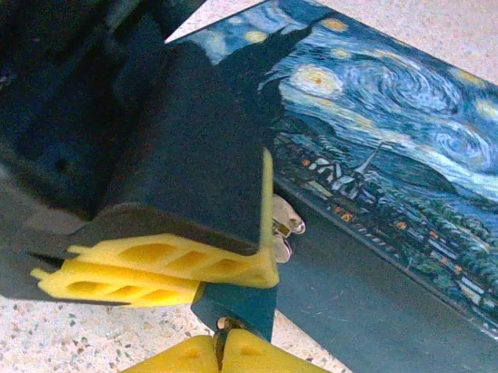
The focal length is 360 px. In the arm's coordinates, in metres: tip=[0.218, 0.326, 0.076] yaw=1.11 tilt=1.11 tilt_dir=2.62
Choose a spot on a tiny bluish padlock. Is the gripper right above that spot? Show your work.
Tiny bluish padlock: at (225, 323)
Spot straight below the gripper: (221, 353)
Offset right in the image ≈ 0.002 m
Offset up in the image ≈ 0.010 m
Image right, in the arm's axes = (cos(yaw), sin(yaw)) = (cos(1.11), sin(1.11)) = (0.445, 0.896)
Image up, in the arm's axes = (-sin(yaw), cos(yaw)) = (-0.896, 0.445)
Move = offset right × image right + offset up × image up = 0.002 × (0.445, 0.896) + 0.010 × (-0.896, 0.445) = (-0.008, 0.006) m
Target = tip + move = (0.218, 0.326) + (-0.008, 0.006) = (0.210, 0.332) m
Length of the move = √((-0.008)² + 0.006²) = 0.010 m
Lined up (within 0.02 m)? 0.010 < 0.02, so yes
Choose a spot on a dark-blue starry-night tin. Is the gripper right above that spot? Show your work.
Dark-blue starry-night tin: at (396, 146)
Spot straight below the gripper: (221, 353)
Offset right in the image ≈ 0.065 m
Offset up in the image ≈ 0.072 m
Image right, in the arm's axes = (cos(yaw), sin(yaw)) = (cos(1.11), sin(1.11)) = (0.445, 0.896)
Image up, in the arm's axes = (-sin(yaw), cos(yaw)) = (-0.896, 0.445)
Move = offset right × image right + offset up × image up = 0.065 × (0.445, 0.896) + 0.072 × (-0.896, 0.445) = (-0.036, 0.090) m
Target = tip + move = (0.218, 0.326) + (-0.036, 0.090) = (0.182, 0.416) m
Length of the move = √((-0.036)² + 0.090²) = 0.097 m
Lined up (within 0.02 m)? 0.097 ≥ 0.02, so no
